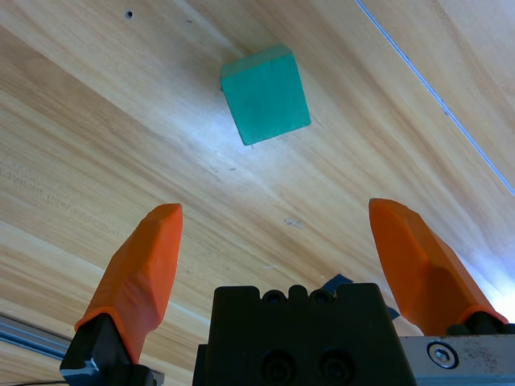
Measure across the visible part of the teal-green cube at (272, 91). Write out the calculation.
Actual size ≈ 4.0 cm
Edges: (229, 107), (301, 82)
Size in the image = √((301 - 229)² + (107 - 82)²) = 76 px
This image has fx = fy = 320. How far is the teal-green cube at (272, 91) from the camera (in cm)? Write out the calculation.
Distance from the camera = focal length × actual size / size in the image = 320 × 4.0 / 76 = 16.8 cm
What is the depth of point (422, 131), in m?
0.227
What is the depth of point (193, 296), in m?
0.306
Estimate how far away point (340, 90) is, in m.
0.209
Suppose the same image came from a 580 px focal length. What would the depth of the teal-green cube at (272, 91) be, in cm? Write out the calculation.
Distance from the camera = focal length × actual size / size in the image = 580 × 4.0 / 76 = 30.5 cm
